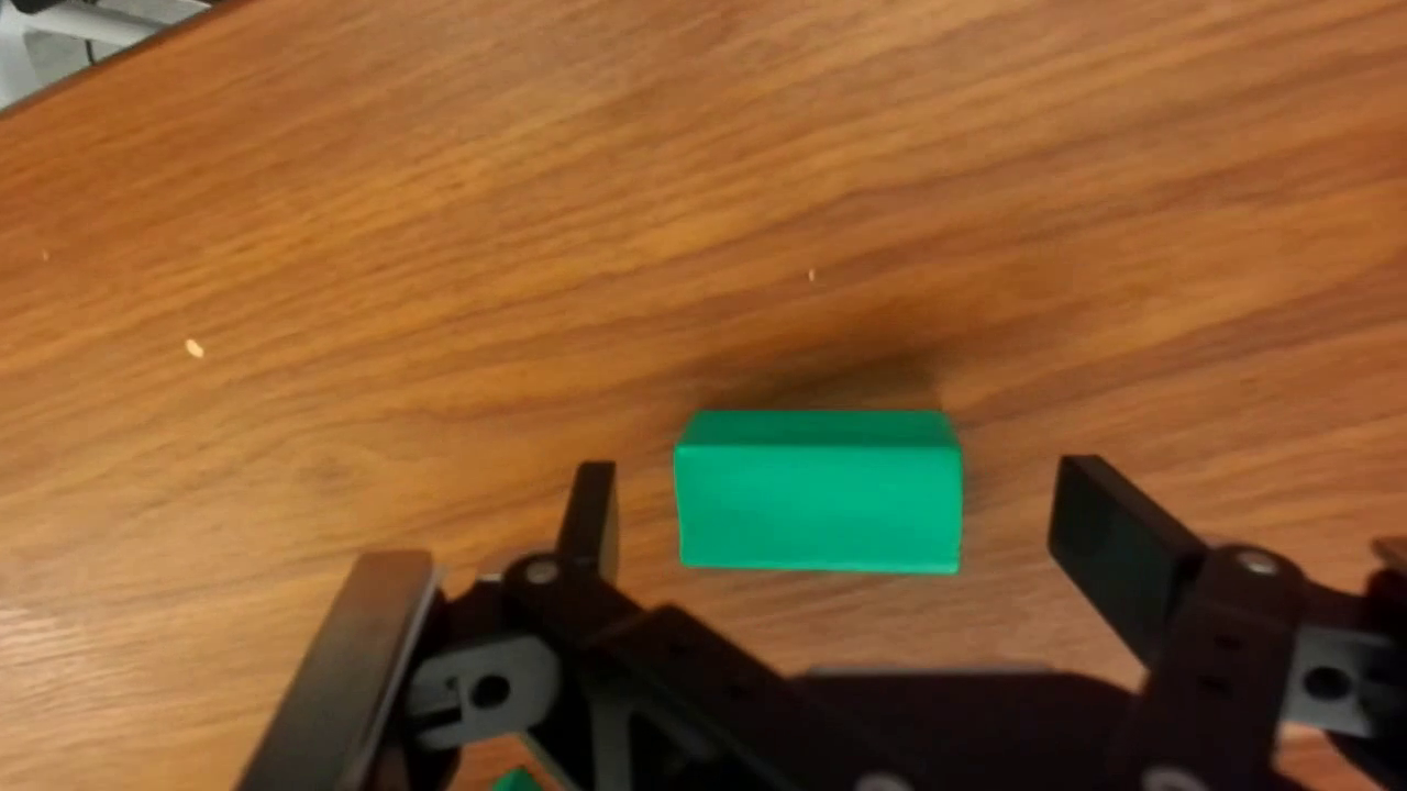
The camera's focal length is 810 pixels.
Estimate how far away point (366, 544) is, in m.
0.232
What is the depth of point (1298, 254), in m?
0.168
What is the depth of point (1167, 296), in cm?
17.5
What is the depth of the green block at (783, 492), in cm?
16.7
